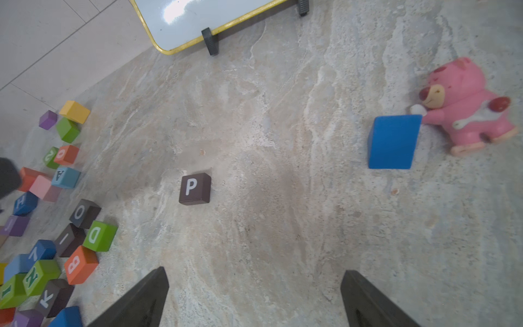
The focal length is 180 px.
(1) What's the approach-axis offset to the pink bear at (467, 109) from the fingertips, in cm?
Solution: approximately 7.3 cm
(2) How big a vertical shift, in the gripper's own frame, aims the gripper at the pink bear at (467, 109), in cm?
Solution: 6.8 cm up
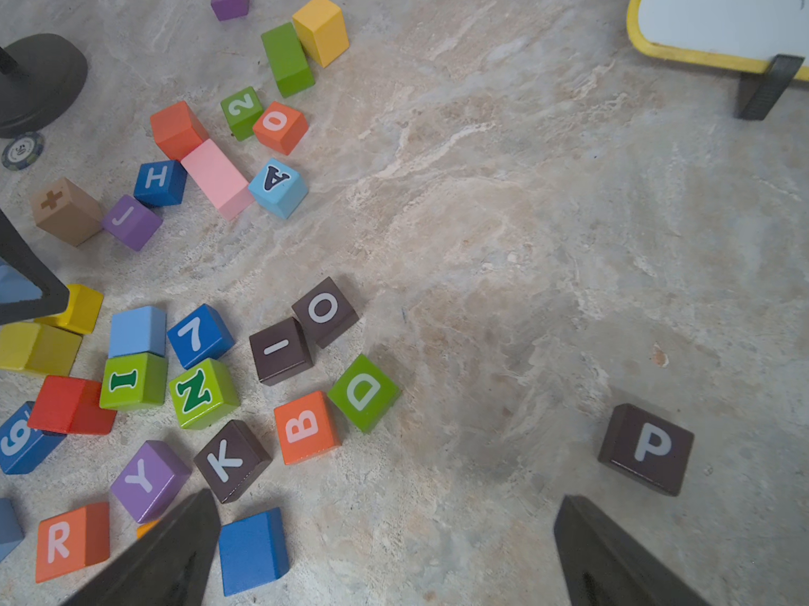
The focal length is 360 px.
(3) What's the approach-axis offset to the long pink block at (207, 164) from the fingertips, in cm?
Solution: approximately 22.9 cm
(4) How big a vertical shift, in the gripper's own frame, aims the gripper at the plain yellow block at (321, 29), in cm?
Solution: 14.7 cm up
